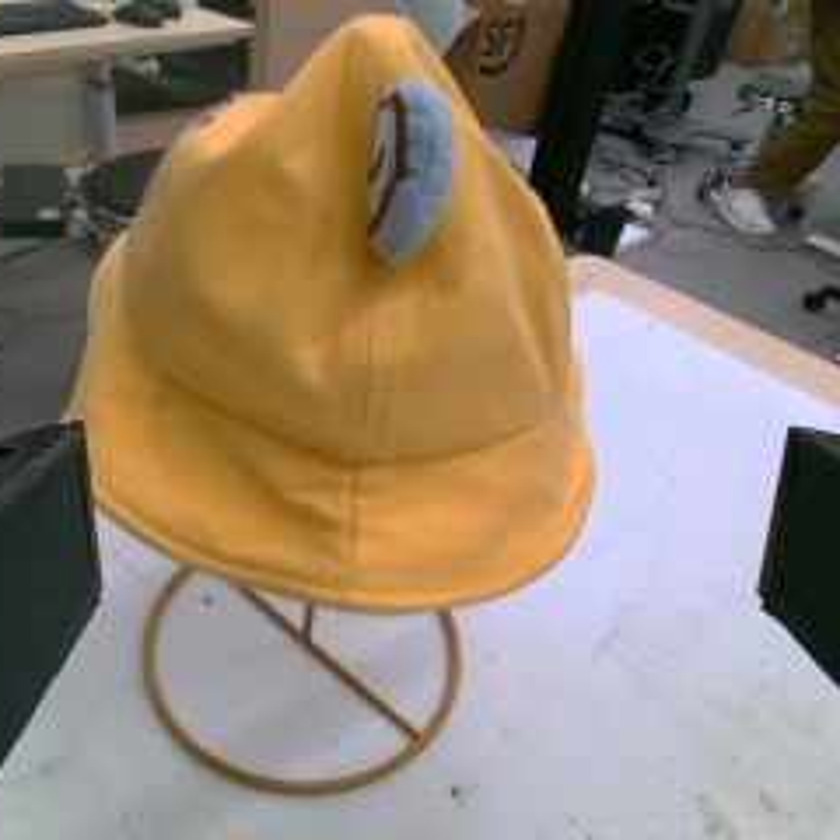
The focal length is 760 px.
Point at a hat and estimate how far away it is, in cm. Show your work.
Location: (348, 330)
Opposite edges: (179, 145), (484, 597)
Size in pixels = √((484 − 179)² + (597 − 145)²) = 545 px
Real size ≈ 14.7 cm
Depth = focal length × real size ÷ size in pixels = 760 × 14.7 ÷ 545 = 20.5 cm
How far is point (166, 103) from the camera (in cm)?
254.2
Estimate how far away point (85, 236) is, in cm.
208.8
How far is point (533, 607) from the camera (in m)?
0.422
